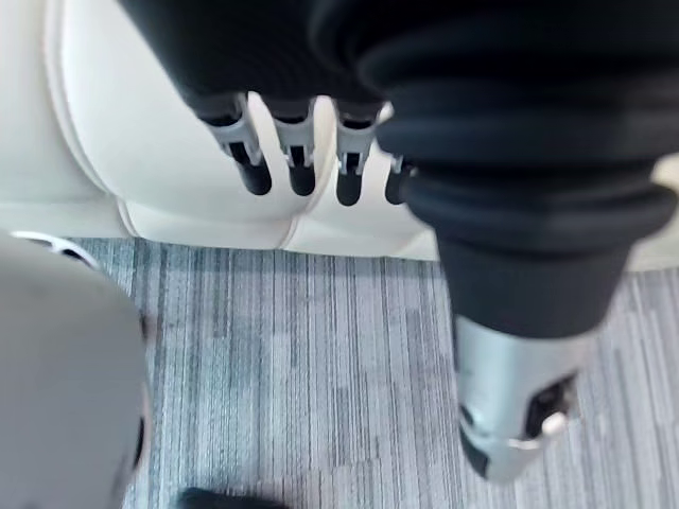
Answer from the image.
Measured from the camera, the closer of the spot at <597, 375> and the spot at <485, 385> is the spot at <485, 385>.
The camera sees the spot at <282, 94> at a depth of 77 millimeters.
From where the picture was taken, the spot at <383, 148> is about 63 millimeters away.
The spot at <490, 428> sits deeper in the scene than the spot at <559, 158>, by 38 millimeters.
